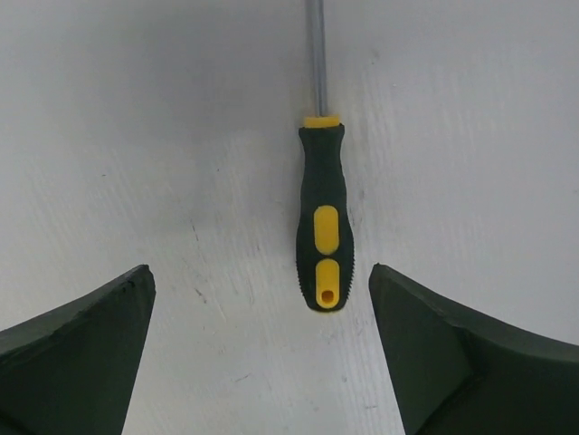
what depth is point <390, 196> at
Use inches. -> 8.4in
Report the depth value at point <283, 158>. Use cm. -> 20.4cm
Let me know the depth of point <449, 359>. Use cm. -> 8.6cm
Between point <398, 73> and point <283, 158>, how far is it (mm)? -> 69mm
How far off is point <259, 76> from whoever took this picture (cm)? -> 18.9cm
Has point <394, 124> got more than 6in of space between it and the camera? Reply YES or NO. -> YES
